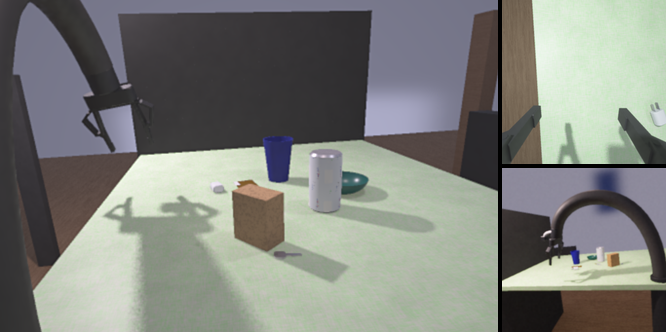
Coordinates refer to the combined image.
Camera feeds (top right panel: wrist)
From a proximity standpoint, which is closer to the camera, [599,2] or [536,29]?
[536,29]

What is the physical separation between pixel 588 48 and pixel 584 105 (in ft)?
0.431

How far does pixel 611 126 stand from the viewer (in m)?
0.256

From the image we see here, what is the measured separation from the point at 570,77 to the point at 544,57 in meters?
0.072

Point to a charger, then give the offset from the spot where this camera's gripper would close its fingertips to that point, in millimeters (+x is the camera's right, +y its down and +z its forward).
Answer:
(658,115), offset (174, 41, 131)

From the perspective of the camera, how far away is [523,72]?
3.126 feet

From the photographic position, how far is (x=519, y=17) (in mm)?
974

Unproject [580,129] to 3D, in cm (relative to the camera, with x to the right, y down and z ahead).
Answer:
(-0.8, 10.4, 24.3)

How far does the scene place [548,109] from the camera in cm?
23.2

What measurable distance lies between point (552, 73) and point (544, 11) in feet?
0.463

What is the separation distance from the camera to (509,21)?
95.4 centimetres

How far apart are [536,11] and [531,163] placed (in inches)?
45.48

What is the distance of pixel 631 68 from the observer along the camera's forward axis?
275 millimetres

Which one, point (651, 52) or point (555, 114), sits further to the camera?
point (651, 52)

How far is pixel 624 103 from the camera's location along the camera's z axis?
0.873ft

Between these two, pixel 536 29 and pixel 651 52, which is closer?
pixel 536 29

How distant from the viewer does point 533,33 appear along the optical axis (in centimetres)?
98.9

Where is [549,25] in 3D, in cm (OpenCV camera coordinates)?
(-8.0, -12.8, 24.3)
